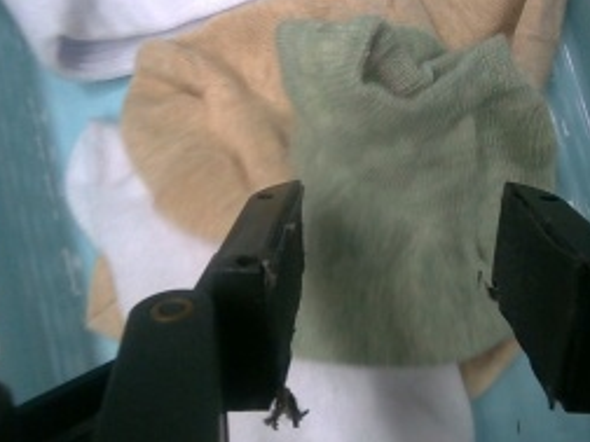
Q1. Which is at a greater distance from the camera, the point at x=214, y=26 or the point at x=331, y=202?
A1. the point at x=214, y=26

Q2. Of the point at x=467, y=8 and the point at x=497, y=139, is the latter farther from the camera? Answer yes or no.
A2. no

Q3. what is distance of the point at x=29, y=363 to the camera
A3. 16.4 cm

